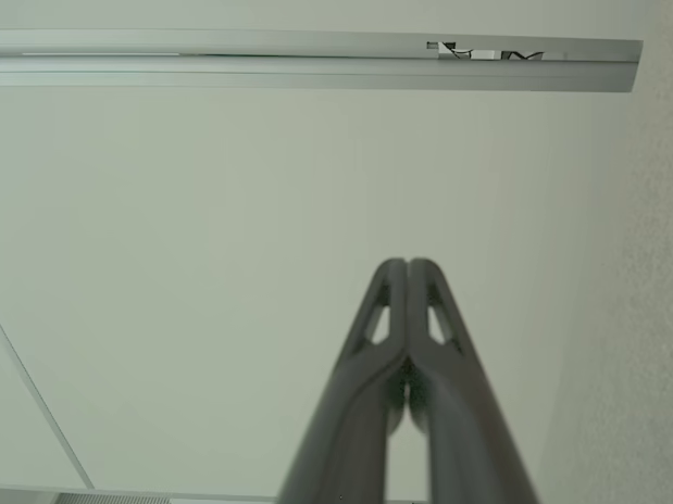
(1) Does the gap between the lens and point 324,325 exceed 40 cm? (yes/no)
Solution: yes
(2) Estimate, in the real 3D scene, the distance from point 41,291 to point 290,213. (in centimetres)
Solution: 46.7 cm or so.
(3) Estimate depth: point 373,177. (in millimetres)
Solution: Estimated at 747 mm.
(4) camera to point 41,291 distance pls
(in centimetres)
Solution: Point 41,291 sits about 96.1 cm away.
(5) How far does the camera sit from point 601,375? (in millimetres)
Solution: 373 mm, roughly.
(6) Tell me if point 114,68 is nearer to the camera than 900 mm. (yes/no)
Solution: yes
